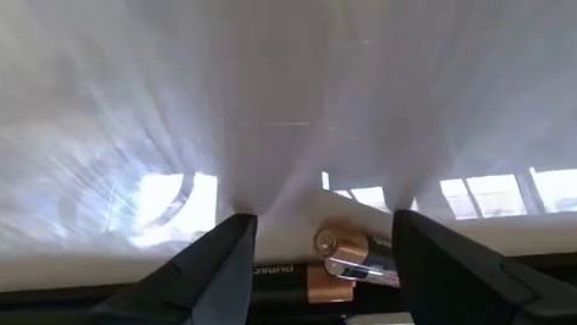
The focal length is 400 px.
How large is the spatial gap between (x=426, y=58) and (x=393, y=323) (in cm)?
10.7

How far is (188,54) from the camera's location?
0.211ft

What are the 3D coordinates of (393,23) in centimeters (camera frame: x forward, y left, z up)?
(6.1, -1.6, 2.1)

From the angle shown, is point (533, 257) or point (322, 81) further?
point (533, 257)

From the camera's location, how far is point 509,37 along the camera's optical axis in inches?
2.47

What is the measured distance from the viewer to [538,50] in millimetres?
65

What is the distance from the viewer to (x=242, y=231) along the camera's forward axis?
86 mm

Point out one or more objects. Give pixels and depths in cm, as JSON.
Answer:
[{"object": "copper-topped battery", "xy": [345, 258], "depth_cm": 11.2}]

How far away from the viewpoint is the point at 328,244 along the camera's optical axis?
11.3 cm

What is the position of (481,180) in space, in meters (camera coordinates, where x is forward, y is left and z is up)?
(0.099, -0.048, -0.004)

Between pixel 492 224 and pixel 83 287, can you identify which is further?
pixel 83 287

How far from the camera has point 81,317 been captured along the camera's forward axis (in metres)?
0.034

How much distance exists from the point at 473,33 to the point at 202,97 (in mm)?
47

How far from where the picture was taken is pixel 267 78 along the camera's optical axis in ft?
0.226

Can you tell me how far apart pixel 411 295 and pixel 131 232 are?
0.266ft

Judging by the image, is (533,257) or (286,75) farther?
(533,257)

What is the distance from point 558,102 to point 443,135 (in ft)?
0.071

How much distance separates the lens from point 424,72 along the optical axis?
2.69 inches
